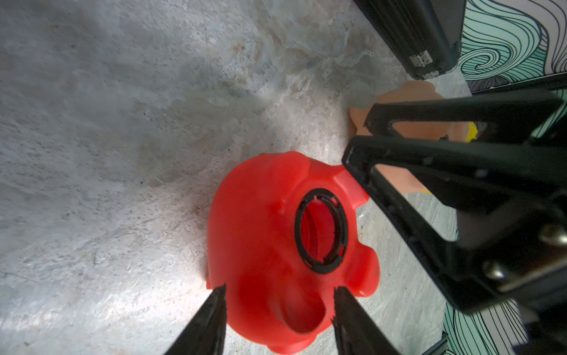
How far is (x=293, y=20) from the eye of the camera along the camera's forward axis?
0.206 metres

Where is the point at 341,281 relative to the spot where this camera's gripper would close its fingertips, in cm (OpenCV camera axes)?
(3.5, 0.2, 1.7)

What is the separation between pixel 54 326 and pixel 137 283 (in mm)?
45

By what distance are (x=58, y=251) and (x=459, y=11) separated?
545mm

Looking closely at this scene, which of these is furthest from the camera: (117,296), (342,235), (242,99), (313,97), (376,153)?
(313,97)

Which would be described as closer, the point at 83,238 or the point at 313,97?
the point at 83,238

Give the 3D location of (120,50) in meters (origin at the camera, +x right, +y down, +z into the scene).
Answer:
(-0.105, -0.081, 0.130)

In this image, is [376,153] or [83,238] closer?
[376,153]

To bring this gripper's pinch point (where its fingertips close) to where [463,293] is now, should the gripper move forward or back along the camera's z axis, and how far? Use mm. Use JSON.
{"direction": "back", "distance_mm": 18}

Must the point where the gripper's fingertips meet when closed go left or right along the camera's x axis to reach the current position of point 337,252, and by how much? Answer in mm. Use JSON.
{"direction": "right", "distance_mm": 33}

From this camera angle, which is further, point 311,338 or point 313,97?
point 313,97

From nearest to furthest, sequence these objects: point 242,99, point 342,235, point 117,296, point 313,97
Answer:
point 342,235
point 117,296
point 242,99
point 313,97

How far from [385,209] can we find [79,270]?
18.6 centimetres

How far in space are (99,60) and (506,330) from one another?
0.934 meters

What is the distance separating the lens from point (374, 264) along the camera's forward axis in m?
0.117

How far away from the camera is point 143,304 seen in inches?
5.84

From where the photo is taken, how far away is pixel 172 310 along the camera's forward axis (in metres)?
0.160

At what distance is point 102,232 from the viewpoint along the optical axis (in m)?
0.132

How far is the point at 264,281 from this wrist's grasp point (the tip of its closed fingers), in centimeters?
0.9

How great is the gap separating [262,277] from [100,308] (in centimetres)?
12.4

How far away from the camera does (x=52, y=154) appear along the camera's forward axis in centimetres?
11.7

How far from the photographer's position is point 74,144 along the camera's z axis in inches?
4.78

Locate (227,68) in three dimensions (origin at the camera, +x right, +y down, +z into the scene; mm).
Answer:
(-45, -91, 171)

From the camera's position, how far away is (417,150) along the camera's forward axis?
0.251ft

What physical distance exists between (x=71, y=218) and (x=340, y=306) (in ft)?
0.533

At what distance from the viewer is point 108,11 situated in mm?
126

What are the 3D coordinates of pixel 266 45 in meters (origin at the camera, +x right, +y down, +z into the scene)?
(-0.012, -0.122, 0.191)
